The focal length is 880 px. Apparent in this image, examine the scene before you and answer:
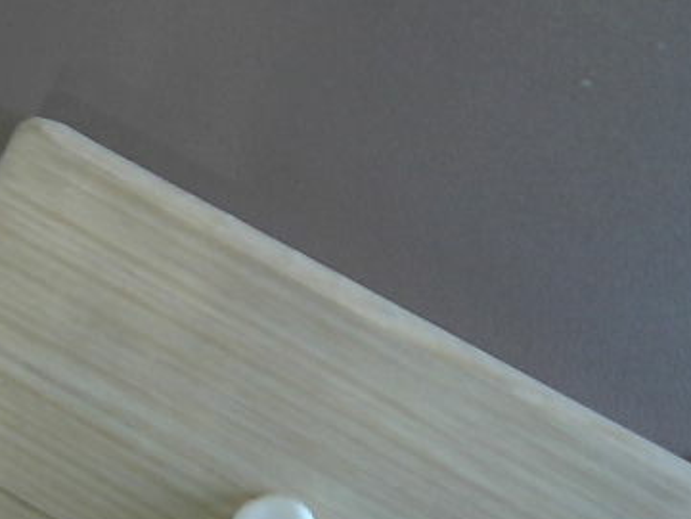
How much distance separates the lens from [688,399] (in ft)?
0.578

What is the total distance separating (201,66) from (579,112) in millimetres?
72

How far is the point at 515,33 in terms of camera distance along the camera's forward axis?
0.172 metres

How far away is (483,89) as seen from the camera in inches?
6.78

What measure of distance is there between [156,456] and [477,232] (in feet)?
0.242

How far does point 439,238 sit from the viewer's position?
0.569 ft

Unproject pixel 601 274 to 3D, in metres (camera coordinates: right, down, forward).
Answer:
(0.048, 0.003, 0.175)

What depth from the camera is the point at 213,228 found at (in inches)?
6.15

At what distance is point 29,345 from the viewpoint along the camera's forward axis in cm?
15.6

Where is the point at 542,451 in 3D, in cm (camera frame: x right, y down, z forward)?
(3.4, 3.3, 15.9)

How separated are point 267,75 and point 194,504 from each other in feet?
0.269

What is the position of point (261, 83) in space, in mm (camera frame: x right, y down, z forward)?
(-16, -34, 171)

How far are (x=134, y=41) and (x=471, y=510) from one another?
0.108 metres

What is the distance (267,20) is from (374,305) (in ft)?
0.195

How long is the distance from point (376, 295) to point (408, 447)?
28 mm

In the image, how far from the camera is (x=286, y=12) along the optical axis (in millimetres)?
171

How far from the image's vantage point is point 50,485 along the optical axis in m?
0.158

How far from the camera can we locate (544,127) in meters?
0.173
